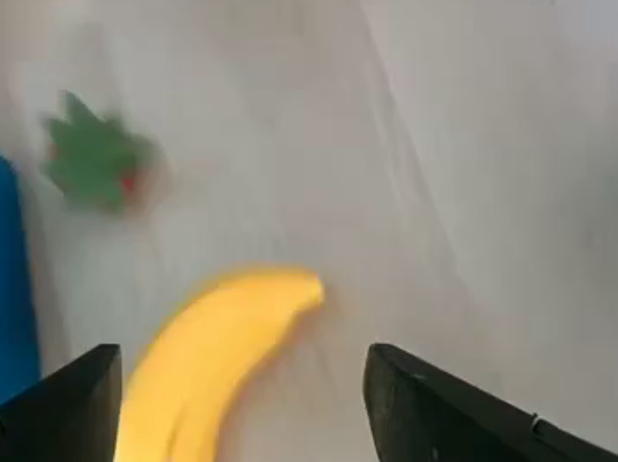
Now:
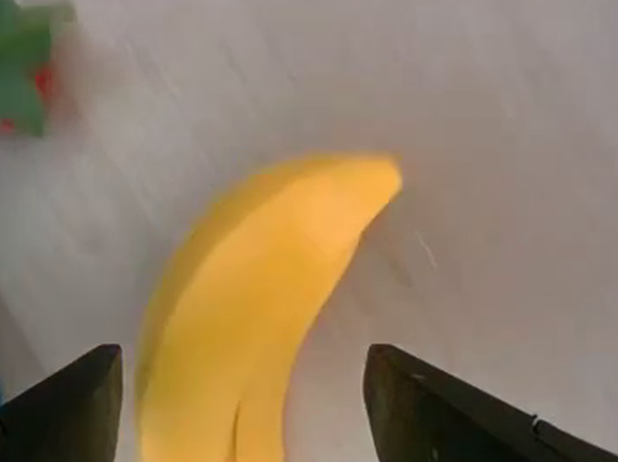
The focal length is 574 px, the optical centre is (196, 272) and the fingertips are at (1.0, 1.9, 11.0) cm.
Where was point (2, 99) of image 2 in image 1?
[99, 188]
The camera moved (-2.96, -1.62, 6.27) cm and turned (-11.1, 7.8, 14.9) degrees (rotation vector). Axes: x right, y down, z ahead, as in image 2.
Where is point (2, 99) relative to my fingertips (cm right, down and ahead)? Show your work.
Match in image 1: (99, 188)
Lens distortion: small
With the camera's turn undone = (99, 188) rotated by (11.1, -7.8, -14.9) degrees = (-25, 107)
Shift in x = -25 - 2 = -27 px
Pixels from centre = -25 - 196 = -221 px
Depth = (focal length * move right - pixels from centre * move ahead) / shift = (574 * (-2.96) - (-221) * 6.27) / (-27) = (-1699.04 - (-1385.67)) / (-27) = -313.37 / (-27) = 11.6 cm
Right of the camera = (x - centre x) * depth / focal length = (2 - 196) * 11.6 / 574 = -3.9 cm
Down from the camera = (y - centre y) * depth / focal length = (99 - 272) * 11.6 / 574 = -3.5 cm
Offset = (right, down, depth) - fingertips = (-3.9, -3.5, 11.6) - (1.0, 1.9, 11.0) = (-4.9, -5.4, 0.6) cm
Between the fingers? no
